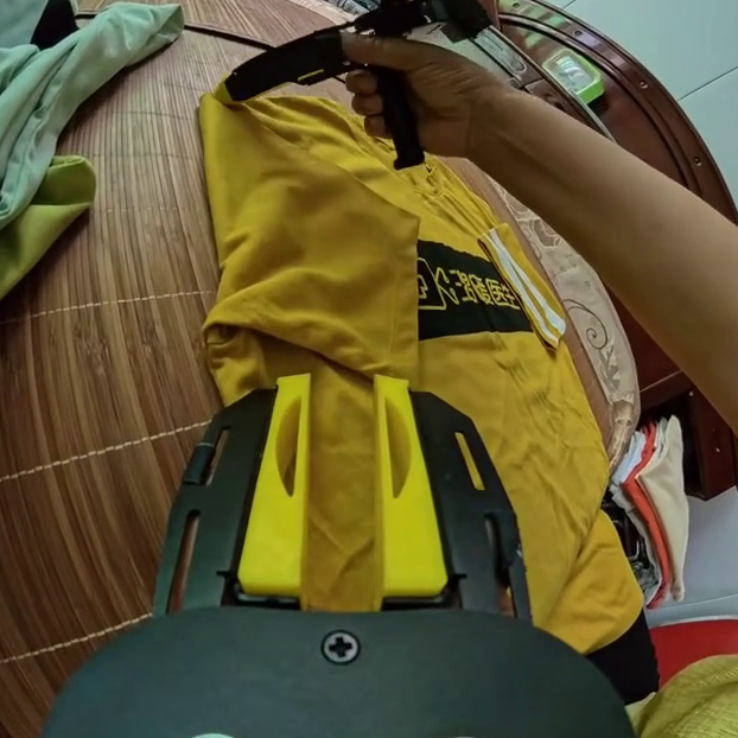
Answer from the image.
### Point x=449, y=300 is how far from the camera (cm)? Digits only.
29

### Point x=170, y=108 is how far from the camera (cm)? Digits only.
18

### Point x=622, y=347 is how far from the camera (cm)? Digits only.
64

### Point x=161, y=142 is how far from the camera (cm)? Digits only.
16

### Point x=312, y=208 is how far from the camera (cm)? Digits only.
22

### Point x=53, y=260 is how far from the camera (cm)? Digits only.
10

